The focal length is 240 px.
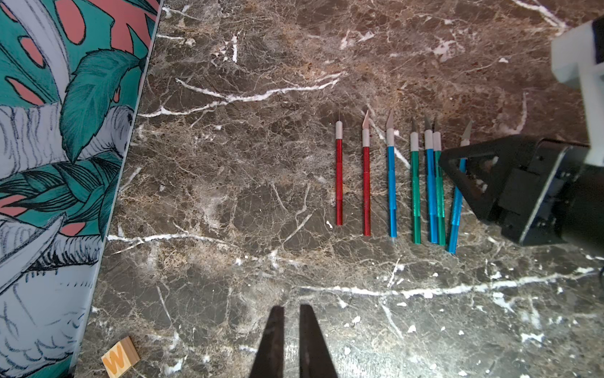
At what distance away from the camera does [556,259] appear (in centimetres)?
25.1

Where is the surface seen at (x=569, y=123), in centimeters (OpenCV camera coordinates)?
(28.0, -6.5, 26.6)

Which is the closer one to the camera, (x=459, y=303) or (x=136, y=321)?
(x=459, y=303)

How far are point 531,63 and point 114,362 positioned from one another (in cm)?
56.7

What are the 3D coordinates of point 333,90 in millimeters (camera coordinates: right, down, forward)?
(39, -117, 304)

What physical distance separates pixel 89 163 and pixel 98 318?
19.2cm

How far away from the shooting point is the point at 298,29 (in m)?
0.323

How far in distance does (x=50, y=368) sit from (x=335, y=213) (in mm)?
421

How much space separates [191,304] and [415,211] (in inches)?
10.79

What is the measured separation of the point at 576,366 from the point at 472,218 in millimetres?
143

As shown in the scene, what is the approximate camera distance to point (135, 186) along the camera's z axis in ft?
1.046

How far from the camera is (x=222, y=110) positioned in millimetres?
319

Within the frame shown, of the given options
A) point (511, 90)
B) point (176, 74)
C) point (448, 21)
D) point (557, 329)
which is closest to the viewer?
point (557, 329)

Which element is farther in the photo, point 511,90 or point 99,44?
point 99,44

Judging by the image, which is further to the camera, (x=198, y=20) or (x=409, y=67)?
(x=198, y=20)

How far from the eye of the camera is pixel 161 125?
1.075 ft

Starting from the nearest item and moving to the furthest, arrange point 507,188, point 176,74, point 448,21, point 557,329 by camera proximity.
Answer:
point 507,188
point 557,329
point 448,21
point 176,74

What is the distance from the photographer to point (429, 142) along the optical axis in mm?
275

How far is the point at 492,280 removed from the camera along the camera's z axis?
10.01 inches

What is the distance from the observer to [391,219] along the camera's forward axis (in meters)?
0.270

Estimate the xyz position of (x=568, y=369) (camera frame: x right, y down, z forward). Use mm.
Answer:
(241, 153, 237)

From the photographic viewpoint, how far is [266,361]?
6.8 centimetres

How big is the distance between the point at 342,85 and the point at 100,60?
0.337 m
